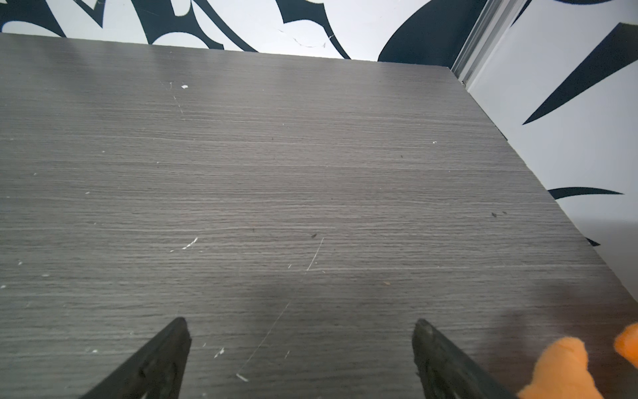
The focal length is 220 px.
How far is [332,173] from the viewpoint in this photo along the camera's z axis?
222 mm

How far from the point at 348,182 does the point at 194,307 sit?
0.16 meters

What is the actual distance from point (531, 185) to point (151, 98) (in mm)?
447

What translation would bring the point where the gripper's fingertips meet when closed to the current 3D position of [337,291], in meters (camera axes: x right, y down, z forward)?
(0.019, 0.007, 0.059)

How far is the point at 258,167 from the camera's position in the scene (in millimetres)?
218

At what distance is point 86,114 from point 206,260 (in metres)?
0.23

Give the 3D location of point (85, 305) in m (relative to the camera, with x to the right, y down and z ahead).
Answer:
(-0.138, 0.060, 0.138)

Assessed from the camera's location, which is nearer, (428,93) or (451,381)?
(451,381)

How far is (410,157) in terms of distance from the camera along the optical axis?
0.25 m

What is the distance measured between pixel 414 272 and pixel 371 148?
13.7cm

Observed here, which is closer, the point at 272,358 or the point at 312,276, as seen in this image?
the point at 272,358

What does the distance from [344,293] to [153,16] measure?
1.568ft

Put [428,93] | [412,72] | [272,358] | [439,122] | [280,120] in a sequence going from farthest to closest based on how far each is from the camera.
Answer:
[412,72] > [428,93] > [439,122] > [280,120] > [272,358]

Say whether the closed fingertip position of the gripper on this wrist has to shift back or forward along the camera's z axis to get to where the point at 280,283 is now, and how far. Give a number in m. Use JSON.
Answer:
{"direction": "forward", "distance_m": 0.059}

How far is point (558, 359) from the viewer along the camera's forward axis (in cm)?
12.2

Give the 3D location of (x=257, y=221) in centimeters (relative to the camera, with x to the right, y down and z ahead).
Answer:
(-4.2, 1.5, 18.2)

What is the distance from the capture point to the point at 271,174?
0.21 m

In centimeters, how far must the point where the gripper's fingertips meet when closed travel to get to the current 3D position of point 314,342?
5.0

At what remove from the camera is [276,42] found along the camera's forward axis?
38.7 centimetres

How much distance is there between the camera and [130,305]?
140 mm

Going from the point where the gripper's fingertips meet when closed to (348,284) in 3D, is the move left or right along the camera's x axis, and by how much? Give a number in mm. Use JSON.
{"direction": "right", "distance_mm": 28}

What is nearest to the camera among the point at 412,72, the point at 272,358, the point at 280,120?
the point at 272,358

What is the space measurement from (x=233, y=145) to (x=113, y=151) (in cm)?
11.2

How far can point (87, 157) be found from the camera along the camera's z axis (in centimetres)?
21.1

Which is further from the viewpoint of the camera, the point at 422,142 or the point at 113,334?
the point at 422,142

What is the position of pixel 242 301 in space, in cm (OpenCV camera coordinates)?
(-4.3, 6.1, 14.6)

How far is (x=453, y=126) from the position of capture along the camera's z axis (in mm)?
294
